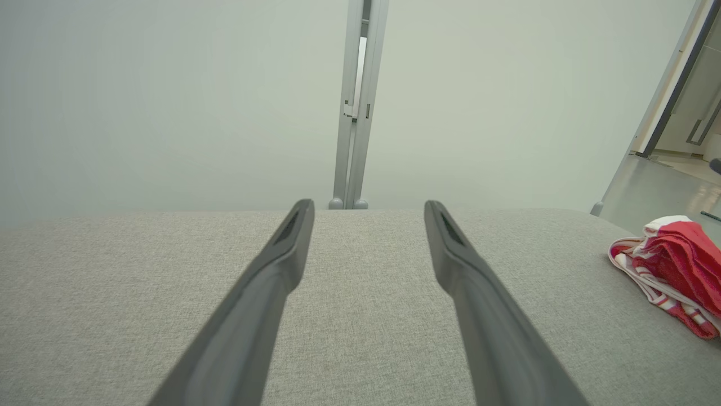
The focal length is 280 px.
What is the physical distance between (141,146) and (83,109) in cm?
12.4

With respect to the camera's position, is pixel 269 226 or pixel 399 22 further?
pixel 399 22

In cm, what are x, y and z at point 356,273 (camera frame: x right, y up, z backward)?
(-0.4, -9.0, -30.8)

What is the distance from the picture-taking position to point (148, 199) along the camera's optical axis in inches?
25.71

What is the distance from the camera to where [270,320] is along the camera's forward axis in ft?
0.223

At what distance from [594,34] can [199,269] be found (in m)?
1.058

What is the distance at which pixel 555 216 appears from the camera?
545mm

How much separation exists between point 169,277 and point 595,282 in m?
0.507

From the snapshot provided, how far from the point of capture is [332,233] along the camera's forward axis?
37.9cm

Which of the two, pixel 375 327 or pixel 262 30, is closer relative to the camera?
pixel 375 327

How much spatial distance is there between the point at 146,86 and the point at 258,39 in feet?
0.828

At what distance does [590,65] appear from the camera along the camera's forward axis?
2.495ft

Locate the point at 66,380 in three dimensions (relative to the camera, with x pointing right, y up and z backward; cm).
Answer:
(-20.6, -13.2, -17.6)

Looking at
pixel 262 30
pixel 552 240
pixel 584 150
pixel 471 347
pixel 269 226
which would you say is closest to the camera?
pixel 471 347

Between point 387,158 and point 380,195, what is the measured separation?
0.111 metres

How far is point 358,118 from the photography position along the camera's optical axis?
0.680 metres

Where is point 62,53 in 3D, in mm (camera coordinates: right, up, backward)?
(-579, 271, -495)

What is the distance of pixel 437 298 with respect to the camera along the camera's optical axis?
28.7 centimetres

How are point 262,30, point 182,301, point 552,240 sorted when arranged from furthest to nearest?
point 262,30
point 552,240
point 182,301

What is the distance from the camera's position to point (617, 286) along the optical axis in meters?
0.349

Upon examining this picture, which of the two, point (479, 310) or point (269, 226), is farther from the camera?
point (269, 226)

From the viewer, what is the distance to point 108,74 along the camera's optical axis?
0.529 metres

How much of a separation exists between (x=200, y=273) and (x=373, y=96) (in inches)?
21.05
